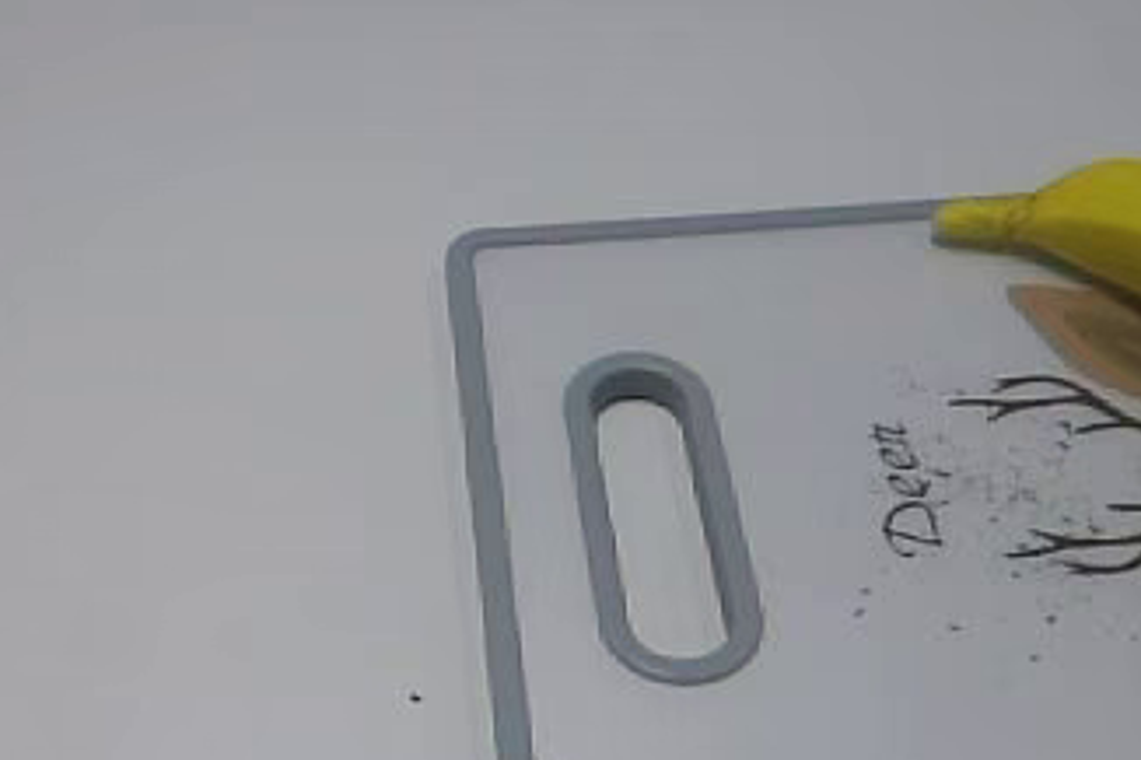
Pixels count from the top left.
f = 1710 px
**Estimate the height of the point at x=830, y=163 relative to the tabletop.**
Around 0 millimetres

